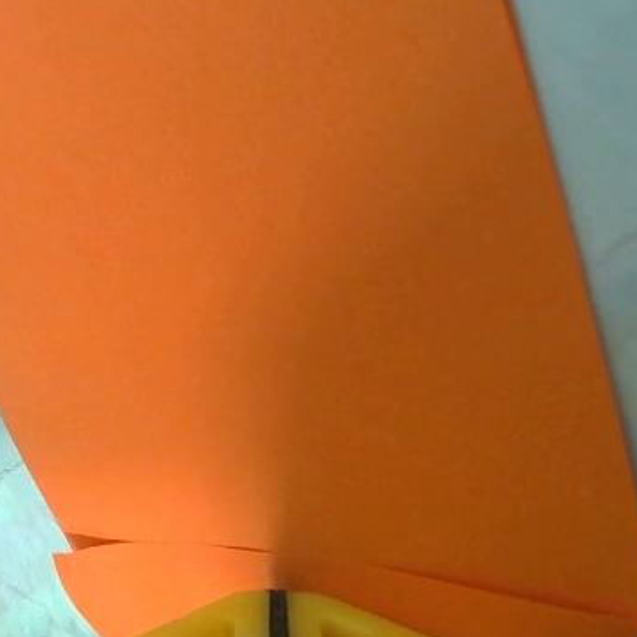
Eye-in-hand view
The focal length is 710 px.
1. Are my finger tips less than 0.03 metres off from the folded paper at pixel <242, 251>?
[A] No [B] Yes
[A] No
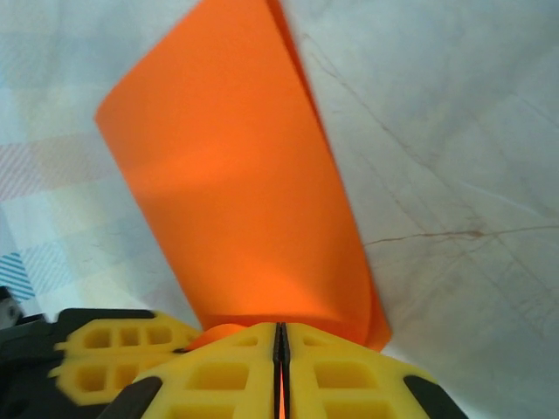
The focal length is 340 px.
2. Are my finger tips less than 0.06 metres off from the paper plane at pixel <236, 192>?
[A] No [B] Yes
[B] Yes
